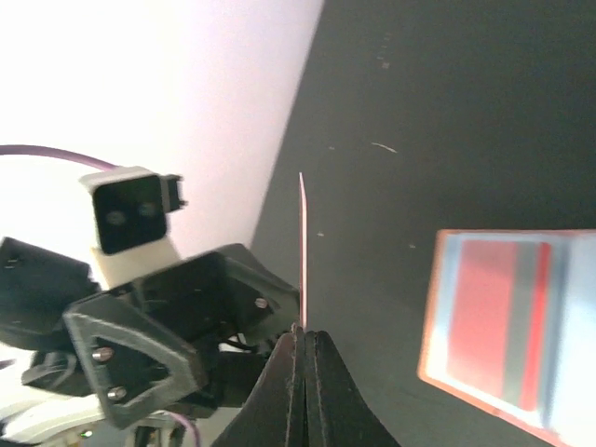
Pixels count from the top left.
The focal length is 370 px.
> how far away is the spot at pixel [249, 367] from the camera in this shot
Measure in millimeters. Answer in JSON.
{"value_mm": 216}
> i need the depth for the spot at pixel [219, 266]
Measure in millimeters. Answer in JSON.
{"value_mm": 208}
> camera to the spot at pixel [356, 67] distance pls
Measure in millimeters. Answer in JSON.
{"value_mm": 450}
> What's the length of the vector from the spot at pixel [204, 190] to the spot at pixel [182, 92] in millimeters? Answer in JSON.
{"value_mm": 176}
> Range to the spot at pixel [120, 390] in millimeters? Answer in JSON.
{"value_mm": 166}
